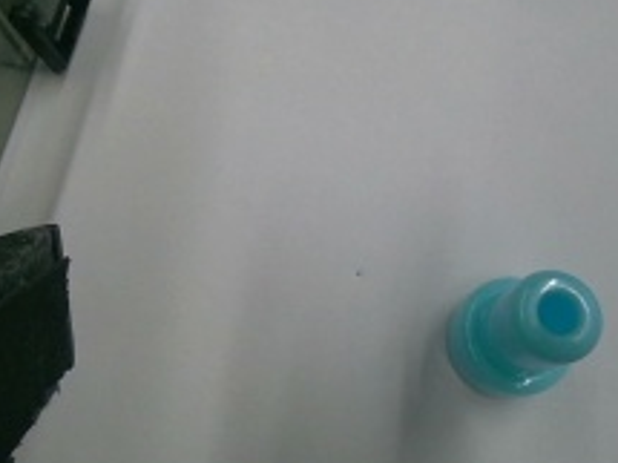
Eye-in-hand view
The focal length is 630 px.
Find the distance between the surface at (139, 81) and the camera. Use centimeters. 17.2 cm
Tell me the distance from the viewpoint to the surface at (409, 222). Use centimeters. 16.1 cm
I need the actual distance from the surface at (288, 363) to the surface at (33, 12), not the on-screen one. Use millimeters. 103 mm
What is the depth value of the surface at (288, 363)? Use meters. 0.150 m
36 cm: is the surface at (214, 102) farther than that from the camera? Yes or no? no
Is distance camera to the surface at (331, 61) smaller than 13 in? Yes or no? yes
